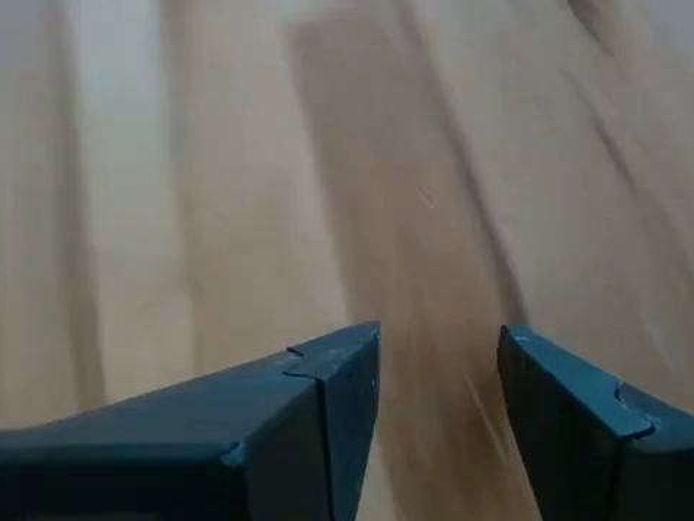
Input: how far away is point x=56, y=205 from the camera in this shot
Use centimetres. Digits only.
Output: 18.8
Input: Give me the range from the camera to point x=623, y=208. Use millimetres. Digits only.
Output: 106
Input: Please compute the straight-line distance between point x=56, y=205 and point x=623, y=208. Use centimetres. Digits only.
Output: 19.2
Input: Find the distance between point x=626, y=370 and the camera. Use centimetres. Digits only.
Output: 10.1
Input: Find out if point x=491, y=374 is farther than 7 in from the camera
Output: no
